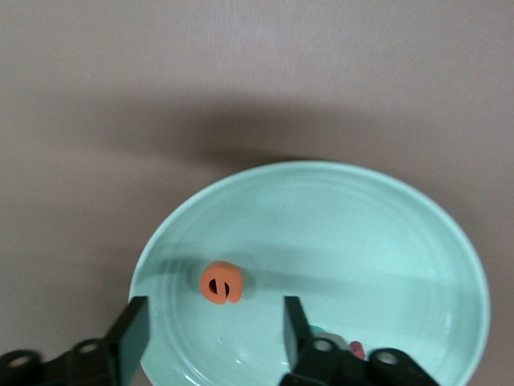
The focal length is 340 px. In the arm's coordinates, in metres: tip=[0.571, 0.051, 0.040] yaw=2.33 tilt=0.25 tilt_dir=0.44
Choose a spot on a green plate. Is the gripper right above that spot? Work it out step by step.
Green plate: at (348, 197)
Where the gripper would land: (224, 270)
Gap right in the image ≈ 0.067 m
Gap up in the image ≈ 0.045 m
Image right, in the arm's axes = (cos(yaw), sin(yaw)) = (cos(2.33), sin(2.33)) = (-0.688, 0.725)
Image up, in the arm's axes = (-sin(yaw), cos(yaw)) = (-0.725, -0.688)
Move = gap right * image right + gap up * image up = 0.067 * (-0.688, 0.725) + 0.045 * (-0.725, -0.688) = (-0.079, 0.018) m
Target = tip + move = (0.571, 0.051) + (-0.079, 0.018) = (0.492, 0.069) m
Distance to move = sqrt((-0.079)^2 + 0.018^2) = 0.081 m
Lined up (within 0.02 m)? 0.081 >= 0.02, so no
